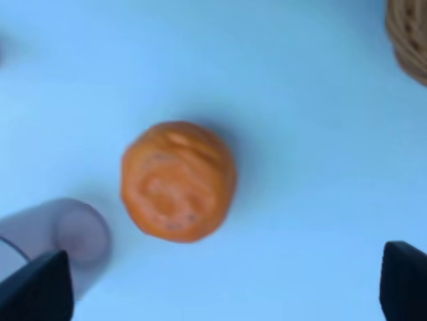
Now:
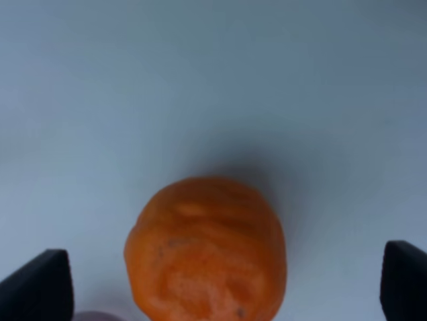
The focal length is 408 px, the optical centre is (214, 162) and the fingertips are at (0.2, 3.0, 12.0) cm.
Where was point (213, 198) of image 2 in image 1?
[196, 137]
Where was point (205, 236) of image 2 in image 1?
[183, 159]
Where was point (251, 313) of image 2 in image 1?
[199, 220]
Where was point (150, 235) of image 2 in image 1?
[144, 148]
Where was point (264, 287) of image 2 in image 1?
[213, 206]
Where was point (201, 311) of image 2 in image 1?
[165, 209]
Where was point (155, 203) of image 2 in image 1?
[154, 129]
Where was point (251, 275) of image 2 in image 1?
[206, 195]
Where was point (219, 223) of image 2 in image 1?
[195, 154]
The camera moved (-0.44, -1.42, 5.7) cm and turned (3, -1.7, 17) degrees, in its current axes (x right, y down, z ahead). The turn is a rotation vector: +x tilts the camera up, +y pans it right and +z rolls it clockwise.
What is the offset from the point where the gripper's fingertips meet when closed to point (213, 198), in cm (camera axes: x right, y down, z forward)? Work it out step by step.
Same point in image 1: (196, 137)
Lens distortion: small
Without the rotation = (196, 137) rotated by (-3, 1.7, -17) degrees = (205, 163)
Shift in y = 163 − 198 = -35 px
Pixels from centre = 163 − 162 = 1 px
Depth = (focal length × move down − pixels from centre × move ahead) / shift = (408 × (-1.42) − 1 × 5.7) / (-35) = (-579.36 − 5.7) / (-35) = -585.06 / (-35) = 16.7 cm
Right of the camera = (x − centre x) × depth / focal length = (213 − 214) × 16.7 / 408 = 0.0 cm
Down from the camera = (y − centre y) × depth / focal length = (198 − 162) × 16.7 / 408 = 1.5 cm
Offset = (right, down, depth) − fingertips = (0.0, 1.5, 16.7) − (0.2, 3.0, 12.0) = (-0.2, -1.5, 4.7) cm
Between the fingers? no
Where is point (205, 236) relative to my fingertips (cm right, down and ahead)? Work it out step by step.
Same point in image 1: (183, 159)
Lens distortion: small
Without the rotation = (183, 159) rotated by (-3, 1.7, -17) degrees = (199, 187)
Shift in y = 187 − 236 = -49 px
Pixels from centre = 187 − 162 = 25 px
Depth = (focal length × move down − pixels from centre × move ahead) / shift = (408 × (-1.42) − 25 × 5.7) / (-49) = (-579.36 − 142.5) / (-49) = -721.86 / (-49) = 14.7 cm
Right of the camera = (x − centre x) × depth / focal length = (205 − 214) × 14.7 / 408 = -0.3 cm
Down from the camera = (y − centre y) × depth / focal length = (236 − 162) × 14.7 / 408 = 2.7 cm
Offset = (right, down, depth) − fingertips = (-0.3, 2.7, 14.7) − (0.2, 3.0, 12.0) = (-0.5, -0.3, 2.7) cm
Between the fingers? no
